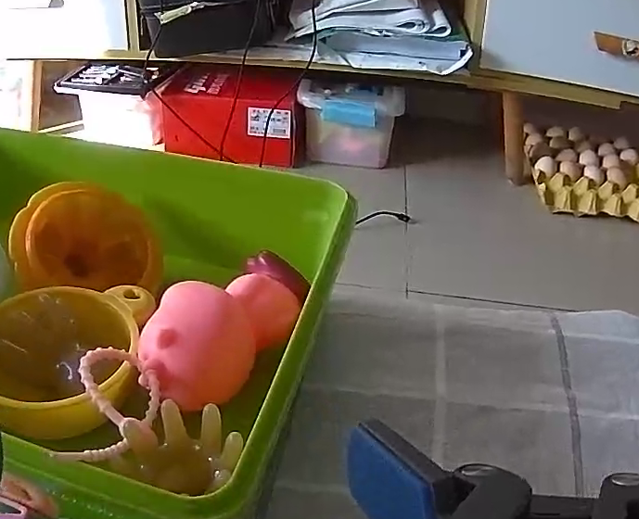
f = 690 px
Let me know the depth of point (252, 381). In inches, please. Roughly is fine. 13 inches
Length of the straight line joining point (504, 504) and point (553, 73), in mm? 1043 millimetres
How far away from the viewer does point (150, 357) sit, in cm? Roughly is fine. 27 centimetres
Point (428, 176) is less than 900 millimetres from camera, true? no
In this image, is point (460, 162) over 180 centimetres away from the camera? no
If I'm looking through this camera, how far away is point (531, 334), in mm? 374 millimetres
